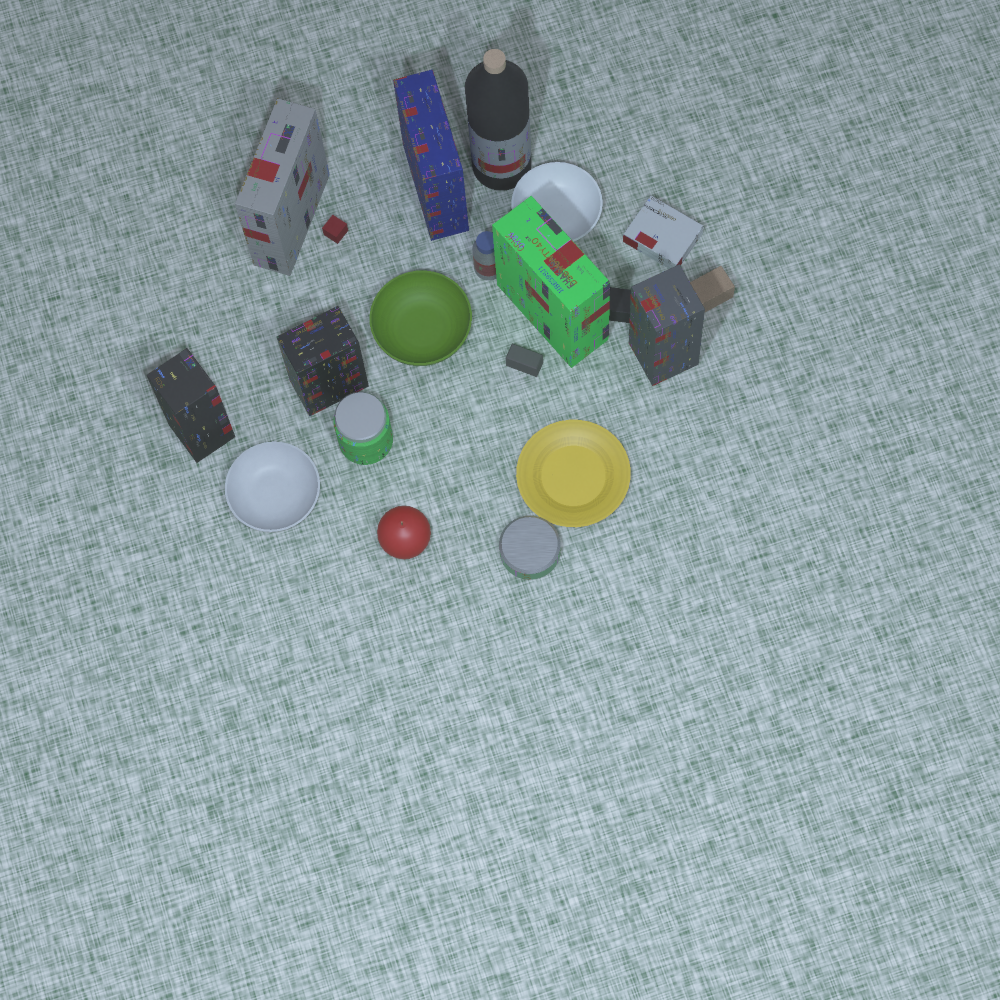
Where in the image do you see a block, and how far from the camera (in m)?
[335, 229], 3.549 m

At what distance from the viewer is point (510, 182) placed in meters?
3.566

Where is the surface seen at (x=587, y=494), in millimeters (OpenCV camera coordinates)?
(122, -8, 3424)

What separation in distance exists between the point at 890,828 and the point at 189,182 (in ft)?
4.520

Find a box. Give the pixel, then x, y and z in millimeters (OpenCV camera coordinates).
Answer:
(663, 233), at (235, -384, 3523)

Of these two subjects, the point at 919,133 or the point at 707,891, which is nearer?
the point at 707,891

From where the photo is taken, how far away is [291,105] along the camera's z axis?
3.414m

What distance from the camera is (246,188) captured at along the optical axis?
3.374m

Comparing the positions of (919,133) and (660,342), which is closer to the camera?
(660,342)

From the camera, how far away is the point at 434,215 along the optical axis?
3.489 m

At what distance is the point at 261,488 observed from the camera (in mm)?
3443

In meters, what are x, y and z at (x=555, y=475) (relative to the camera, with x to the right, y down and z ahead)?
(0.078, -0.034, 3.435)

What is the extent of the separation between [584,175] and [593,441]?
0.407 meters

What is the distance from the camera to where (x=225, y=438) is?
3.455 m

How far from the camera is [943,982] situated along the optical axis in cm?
319.2

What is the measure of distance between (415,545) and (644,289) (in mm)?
468

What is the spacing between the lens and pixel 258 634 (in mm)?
3378

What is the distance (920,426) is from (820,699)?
42.4cm
